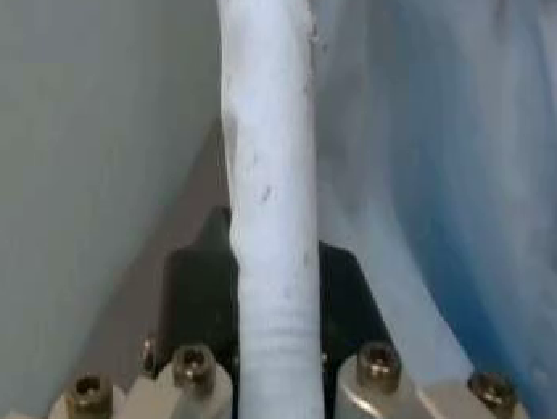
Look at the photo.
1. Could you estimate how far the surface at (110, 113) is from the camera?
About 74.1 cm
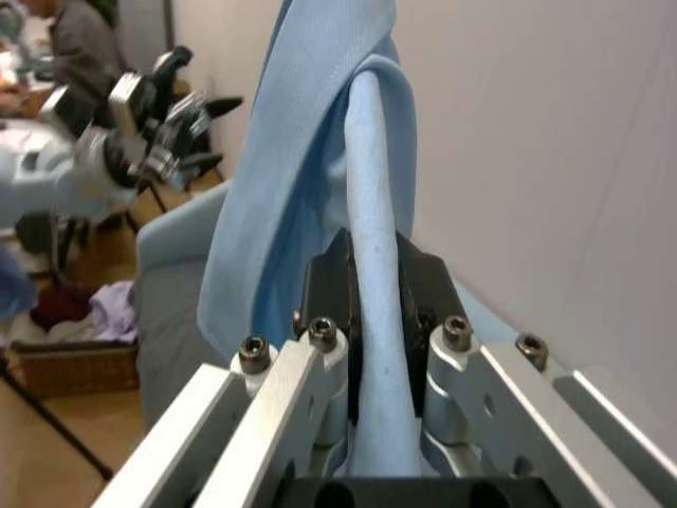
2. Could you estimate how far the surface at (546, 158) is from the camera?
About 67.0 cm
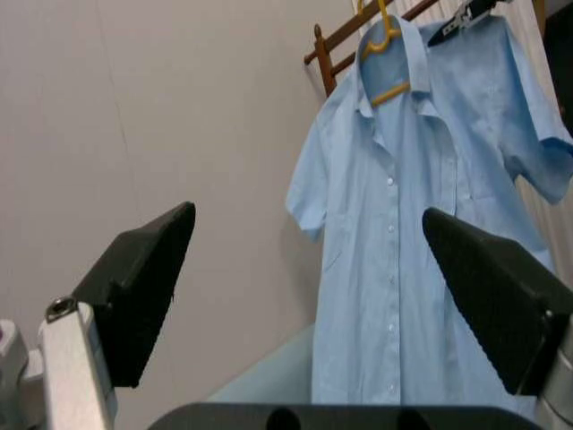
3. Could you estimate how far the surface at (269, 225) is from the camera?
About 89.2 cm
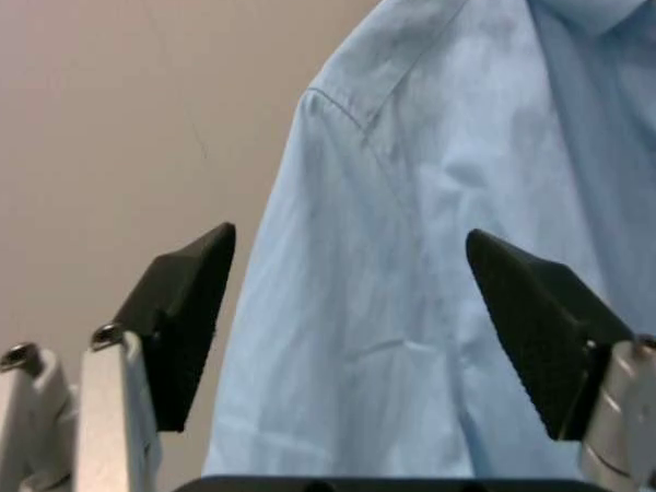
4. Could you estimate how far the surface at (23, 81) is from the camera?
About 56.4 cm
